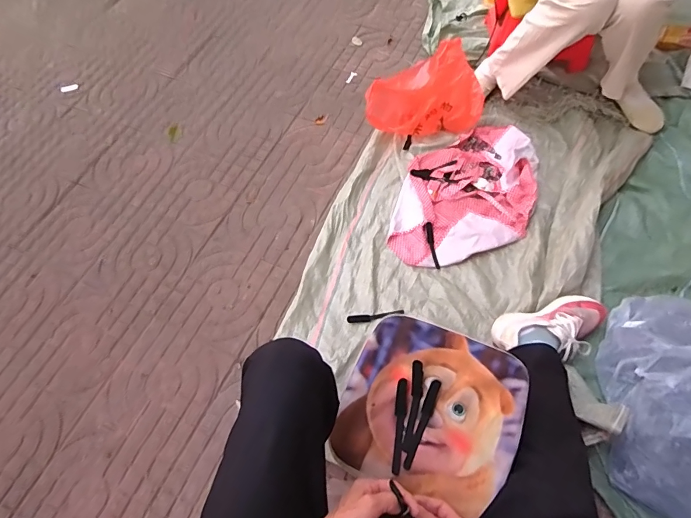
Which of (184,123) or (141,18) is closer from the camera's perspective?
(184,123)

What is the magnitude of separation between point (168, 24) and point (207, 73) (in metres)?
0.341

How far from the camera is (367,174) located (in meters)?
1.167

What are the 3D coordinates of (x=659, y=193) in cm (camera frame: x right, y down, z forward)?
(83.0, -17.4, 108.0)

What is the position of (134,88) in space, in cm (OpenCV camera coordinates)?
(-73.4, -59.4, 141.9)

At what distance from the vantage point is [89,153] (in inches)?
50.93

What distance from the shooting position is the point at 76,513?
0.827m

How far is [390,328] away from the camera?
0.691 m

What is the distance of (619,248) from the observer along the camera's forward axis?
1.011 m

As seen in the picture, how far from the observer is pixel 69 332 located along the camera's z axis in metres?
1.020

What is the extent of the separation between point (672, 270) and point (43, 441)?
1.481 metres

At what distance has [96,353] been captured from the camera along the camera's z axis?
989 millimetres

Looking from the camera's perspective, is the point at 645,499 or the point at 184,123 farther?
the point at 184,123

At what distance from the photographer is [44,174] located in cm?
126.3

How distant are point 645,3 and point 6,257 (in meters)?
1.666

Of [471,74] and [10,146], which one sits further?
[10,146]

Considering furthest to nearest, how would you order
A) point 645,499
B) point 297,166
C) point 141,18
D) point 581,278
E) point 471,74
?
point 141,18 → point 297,166 → point 471,74 → point 581,278 → point 645,499

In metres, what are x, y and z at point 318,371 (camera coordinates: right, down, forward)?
(-0.034, 0.139, 0.504)

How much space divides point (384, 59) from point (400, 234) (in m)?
0.720

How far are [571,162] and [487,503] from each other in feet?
3.020

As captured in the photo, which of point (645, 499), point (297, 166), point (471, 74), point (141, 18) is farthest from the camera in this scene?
point (141, 18)

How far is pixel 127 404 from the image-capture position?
3.026 feet

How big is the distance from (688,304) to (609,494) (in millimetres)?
418
